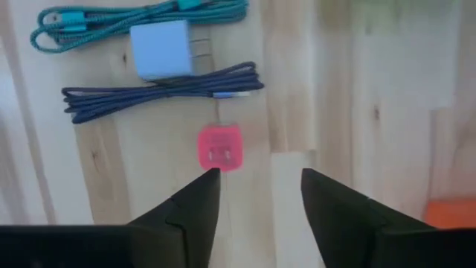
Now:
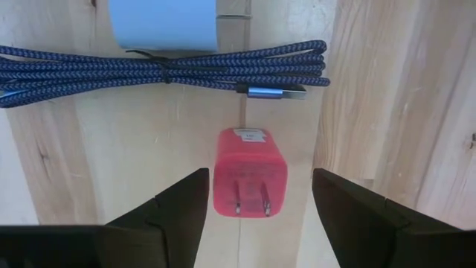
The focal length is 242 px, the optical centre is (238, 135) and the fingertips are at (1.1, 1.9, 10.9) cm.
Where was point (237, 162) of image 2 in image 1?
[211, 134]
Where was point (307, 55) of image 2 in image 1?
[245, 70]
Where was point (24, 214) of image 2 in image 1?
[81, 199]
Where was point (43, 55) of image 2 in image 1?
[95, 89]
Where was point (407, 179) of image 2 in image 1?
[340, 146]
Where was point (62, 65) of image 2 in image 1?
[107, 93]
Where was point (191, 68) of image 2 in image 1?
[180, 86]
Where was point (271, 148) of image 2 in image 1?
[232, 126]
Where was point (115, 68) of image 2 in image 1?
[137, 92]
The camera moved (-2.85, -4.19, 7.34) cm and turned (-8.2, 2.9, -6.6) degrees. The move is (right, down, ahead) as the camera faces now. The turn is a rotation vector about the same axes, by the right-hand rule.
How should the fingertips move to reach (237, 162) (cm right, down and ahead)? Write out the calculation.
In image 1: (211, 134)
Lens distortion: small
Corrected for the turn = (211, 134) rotated by (8.2, -2.9, 6.6) degrees = (200, 95)
Shift in y = 95 - 162 = -67 px
Pixels from centre = 95 - 135 = -40 px
Depth = (focal length * move down - pixels from centre * move ahead) / shift = (242 * (-4.19) - (-40) * 7.34) / (-67) = (-1013.98 - (-293.6)) / (-67) = -720.38 / (-67) = 10.8 cm
Right of the camera = (x - centre x) * depth / focal length = (237 - 238) * 10.8 / 242 = 0.0 cm
Down from the camera = (y - centre y) * depth / focal length = (162 - 135) * 10.8 / 242 = 1.2 cm
Offset = (right, down, depth) - fingertips = (0.0, 1.2, 10.8) - (1.1, 1.9, 10.9) = (-1.1, -0.7, -0.1) cm
Between the fingers? yes
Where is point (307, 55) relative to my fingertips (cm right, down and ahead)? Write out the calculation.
In image 1: (245, 70)
Lens distortion: small
Corrected for the turn = (245, 70) rotated by (8.2, -2.9, 6.6) degrees = (243, 32)
Shift in x = 243 - 307 = -64 px
Pixels from centre = 243 - 238 = 5 px
Depth = (focal length * move right - pixels from centre * move ahead) / shift = (242 * (-2.85) - 5 * 7.34) / (-64) = (-689.7 - 36.7) / (-64) = -726.4 / (-64) = 11.3 cm
Right of the camera = (x - centre x) * depth / focal length = (307 - 238) * 11.3 / 242 = 3.2 cm
Down from the camera = (y - centre y) * depth / focal length = (55 - 135) * 11.3 / 242 = -3.7 cm
Offset = (right, down, depth) - fingertips = (3.2, -3.7, 11.3) - (1.1, 1.9, 10.9) = (2.1, -5.6, 0.4) cm
Between the fingers? no
